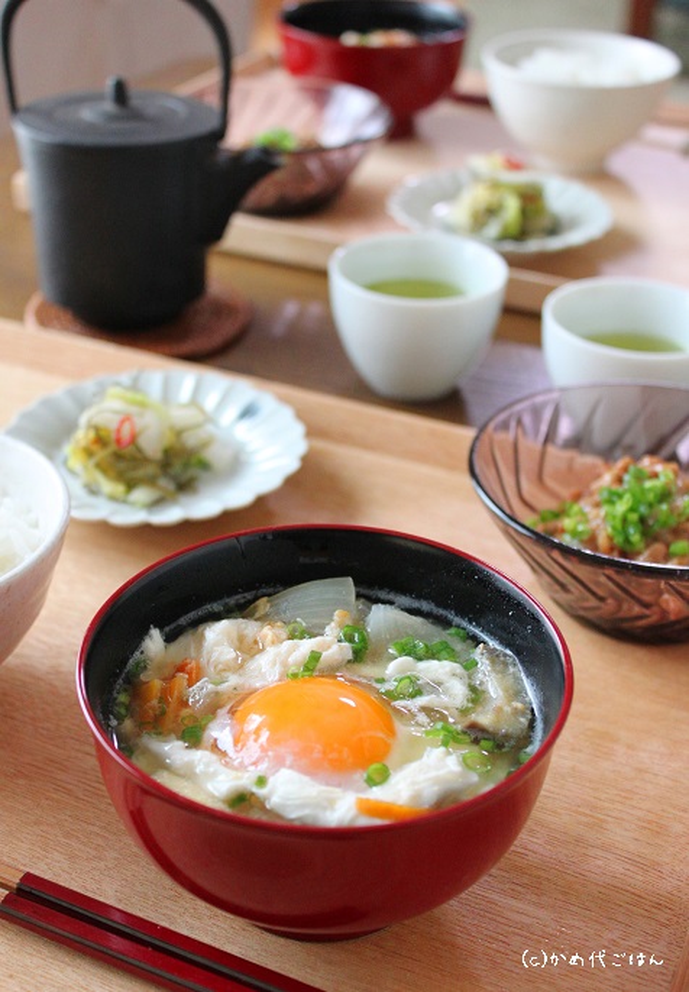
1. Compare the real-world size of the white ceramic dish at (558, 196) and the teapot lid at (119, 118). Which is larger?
the white ceramic dish
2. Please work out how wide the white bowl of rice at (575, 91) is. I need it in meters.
roughly 0.108 m
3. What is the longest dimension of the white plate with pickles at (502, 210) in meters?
roughly 0.122 m
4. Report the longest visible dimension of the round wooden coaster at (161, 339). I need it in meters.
roughly 0.114 m
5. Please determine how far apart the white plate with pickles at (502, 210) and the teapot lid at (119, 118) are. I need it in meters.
roughly 0.220 m
